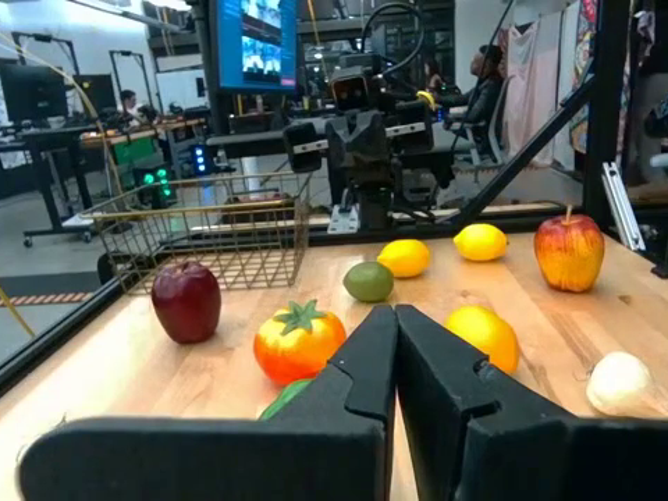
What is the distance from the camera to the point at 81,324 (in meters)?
0.527

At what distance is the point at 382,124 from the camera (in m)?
0.552

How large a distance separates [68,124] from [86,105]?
22.7cm

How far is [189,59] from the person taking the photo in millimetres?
4700

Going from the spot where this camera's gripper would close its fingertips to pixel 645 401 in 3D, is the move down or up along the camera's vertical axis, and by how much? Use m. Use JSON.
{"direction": "down", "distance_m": 0.084}

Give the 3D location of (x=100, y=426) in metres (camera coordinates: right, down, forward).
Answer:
(-0.018, 0.014, 0.036)

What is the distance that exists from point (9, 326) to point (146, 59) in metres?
3.222

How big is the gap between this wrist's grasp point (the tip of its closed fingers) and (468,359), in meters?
0.035

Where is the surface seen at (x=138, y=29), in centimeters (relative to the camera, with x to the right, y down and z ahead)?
(-200.3, -226.6, 470.6)

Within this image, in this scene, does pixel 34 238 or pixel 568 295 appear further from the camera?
pixel 34 238

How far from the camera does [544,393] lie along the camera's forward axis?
337 mm

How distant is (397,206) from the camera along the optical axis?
0.752 meters

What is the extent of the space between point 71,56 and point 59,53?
0.582 feet

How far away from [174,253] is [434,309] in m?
0.442

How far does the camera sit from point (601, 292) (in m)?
0.468

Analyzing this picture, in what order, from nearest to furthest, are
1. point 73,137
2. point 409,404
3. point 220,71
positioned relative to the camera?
point 409,404 < point 220,71 < point 73,137

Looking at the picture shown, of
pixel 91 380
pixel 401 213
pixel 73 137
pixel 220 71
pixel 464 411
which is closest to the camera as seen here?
pixel 464 411

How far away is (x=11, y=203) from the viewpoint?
5.137 metres

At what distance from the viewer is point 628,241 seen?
0.599 m

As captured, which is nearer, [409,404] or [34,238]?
[409,404]

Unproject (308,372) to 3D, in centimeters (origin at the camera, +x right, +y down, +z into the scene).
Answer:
(-2.1, 10.1, 37.3)

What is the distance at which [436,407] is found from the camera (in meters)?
0.071

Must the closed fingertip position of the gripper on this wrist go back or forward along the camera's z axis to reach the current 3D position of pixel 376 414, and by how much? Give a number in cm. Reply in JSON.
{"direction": "back", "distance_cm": 4.9}

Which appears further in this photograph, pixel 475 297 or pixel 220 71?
pixel 220 71

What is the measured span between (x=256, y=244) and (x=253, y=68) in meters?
0.929

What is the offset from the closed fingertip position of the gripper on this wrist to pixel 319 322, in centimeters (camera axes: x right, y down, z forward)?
(-2.7, 4.0, 27.1)

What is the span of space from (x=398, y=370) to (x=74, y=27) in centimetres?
550.0
